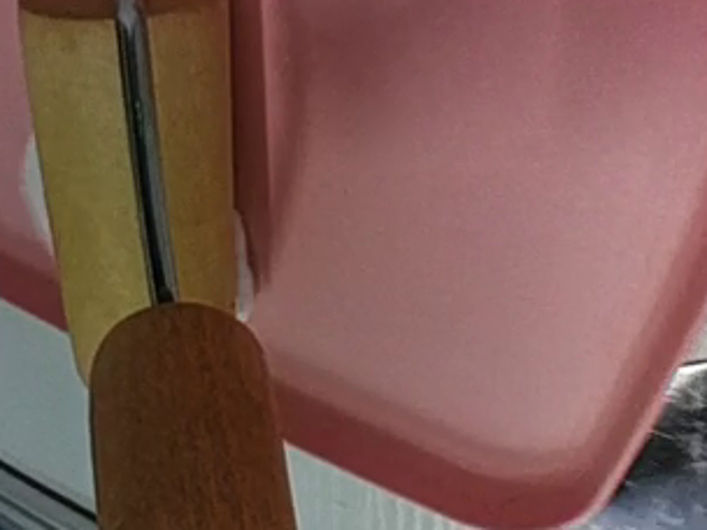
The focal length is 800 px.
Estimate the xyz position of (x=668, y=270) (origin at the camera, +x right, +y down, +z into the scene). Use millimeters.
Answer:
(62, 1, 150)

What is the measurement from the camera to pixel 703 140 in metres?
0.132

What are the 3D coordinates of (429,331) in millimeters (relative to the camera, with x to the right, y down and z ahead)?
(18, 16, 189)

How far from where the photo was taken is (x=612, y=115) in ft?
0.451

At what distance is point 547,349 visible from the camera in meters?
0.176

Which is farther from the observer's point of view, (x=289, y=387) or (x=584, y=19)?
(x=289, y=387)

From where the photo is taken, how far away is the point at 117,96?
0.130 metres

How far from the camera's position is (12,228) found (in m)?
0.247

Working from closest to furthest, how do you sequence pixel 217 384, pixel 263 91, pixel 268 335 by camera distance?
1. pixel 217 384
2. pixel 263 91
3. pixel 268 335

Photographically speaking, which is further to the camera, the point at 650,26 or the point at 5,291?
the point at 5,291

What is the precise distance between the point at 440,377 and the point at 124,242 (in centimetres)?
8.9

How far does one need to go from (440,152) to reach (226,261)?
49 mm

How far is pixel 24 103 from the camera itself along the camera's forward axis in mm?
207

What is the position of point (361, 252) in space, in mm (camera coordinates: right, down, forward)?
(2, -3, 184)

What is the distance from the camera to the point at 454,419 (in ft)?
0.667

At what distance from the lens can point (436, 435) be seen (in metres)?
0.211

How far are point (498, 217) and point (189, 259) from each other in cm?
6.3

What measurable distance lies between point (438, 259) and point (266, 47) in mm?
58

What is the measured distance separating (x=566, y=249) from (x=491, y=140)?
0.089ft

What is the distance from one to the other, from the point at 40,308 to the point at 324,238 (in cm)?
12.1

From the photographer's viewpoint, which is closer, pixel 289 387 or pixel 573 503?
pixel 573 503

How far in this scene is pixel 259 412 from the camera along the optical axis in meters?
0.114

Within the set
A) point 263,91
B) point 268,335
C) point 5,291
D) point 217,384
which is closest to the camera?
point 217,384
